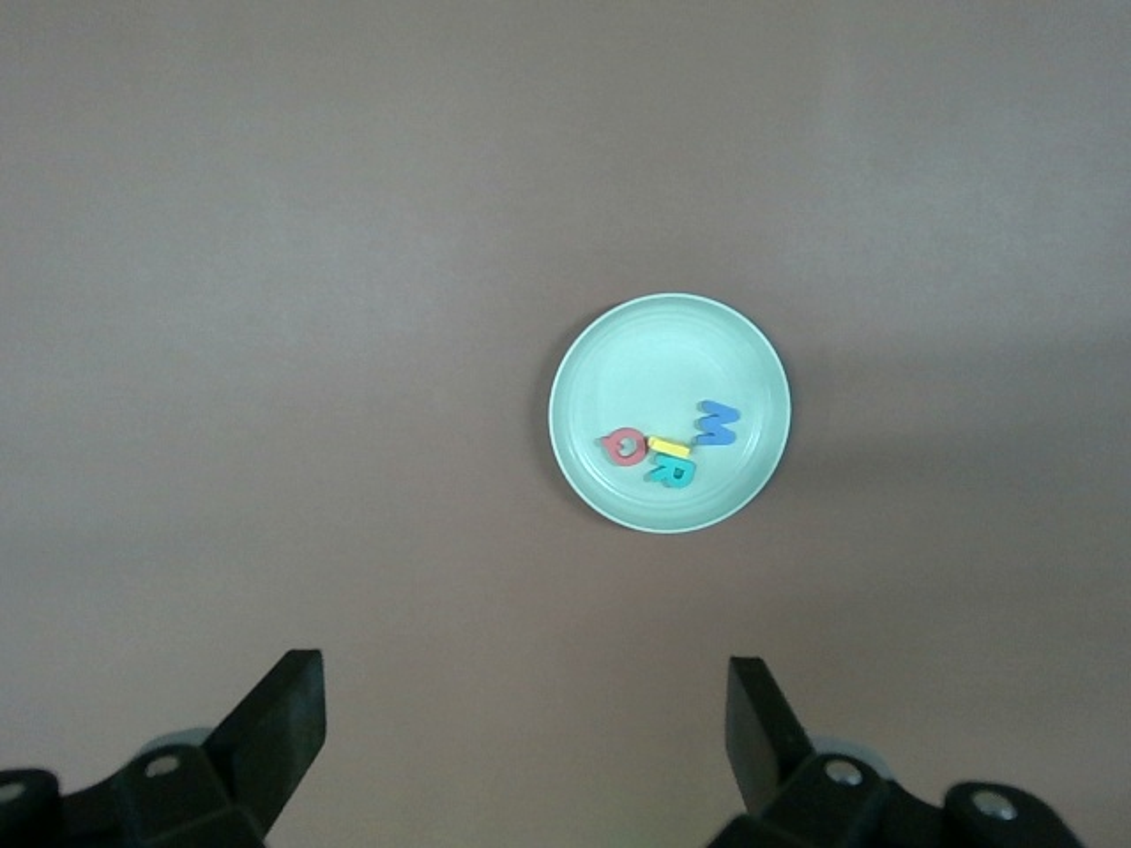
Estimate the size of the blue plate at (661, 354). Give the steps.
Physical size ≈ 19.8 cm
Edges: (550, 413), (789, 413)
Size in pixels = 789 − 550 = 239 px
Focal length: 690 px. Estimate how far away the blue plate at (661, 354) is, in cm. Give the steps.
Depth = focal length × physical size / size in pixels = 690 × 19.8 / 239 = 57.2 cm
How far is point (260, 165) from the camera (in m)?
0.548
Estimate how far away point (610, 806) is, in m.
0.649
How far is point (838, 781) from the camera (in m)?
0.102
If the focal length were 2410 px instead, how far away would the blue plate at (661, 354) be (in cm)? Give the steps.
Depth = focal length × physical size / size in pixels = 2410 × 19.8 / 239 = 199.7 cm
